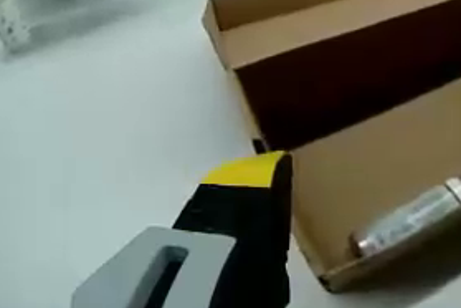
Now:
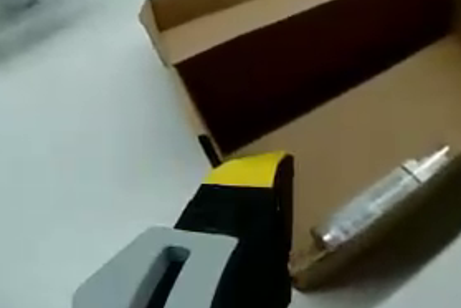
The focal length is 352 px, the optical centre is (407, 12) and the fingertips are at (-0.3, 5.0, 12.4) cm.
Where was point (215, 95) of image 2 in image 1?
[272, 100]
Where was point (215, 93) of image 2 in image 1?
[272, 99]
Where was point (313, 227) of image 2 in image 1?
[350, 235]
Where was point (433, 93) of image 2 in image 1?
out of view
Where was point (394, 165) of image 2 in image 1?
[437, 182]
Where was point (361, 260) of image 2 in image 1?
[395, 268]
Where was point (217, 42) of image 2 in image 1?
[279, 50]
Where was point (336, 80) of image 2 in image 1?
[389, 94]
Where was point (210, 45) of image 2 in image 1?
[272, 53]
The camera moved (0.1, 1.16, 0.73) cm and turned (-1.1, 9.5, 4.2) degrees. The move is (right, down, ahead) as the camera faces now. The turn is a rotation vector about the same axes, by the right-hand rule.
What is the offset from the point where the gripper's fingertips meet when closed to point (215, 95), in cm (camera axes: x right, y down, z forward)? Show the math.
Same point in image 1: (272, 100)
Lens distortion: too large to triangulate
Depth ≈ 22.4 cm
Right of the camera ≈ -14.0 cm
Down from the camera ≈ 6.0 cm
From the fingertips = (right, down, depth) − fingertips = (-14.0, 6.0, 22.4) − (-0.3, 5.0, 12.4) = (-13.7, 1.0, 10.0) cm
Between the fingers? no
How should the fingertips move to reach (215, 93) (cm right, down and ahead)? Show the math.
Same point in image 1: (272, 99)
Lens distortion: too large to triangulate
Depth ≈ 22.4 cm
Right of the camera ≈ -14.0 cm
Down from the camera ≈ 5.9 cm
From the fingertips = (right, down, depth) − fingertips = (-14.0, 5.9, 22.4) − (-0.3, 5.0, 12.4) = (-13.7, 0.9, 10.0) cm
Between the fingers? no
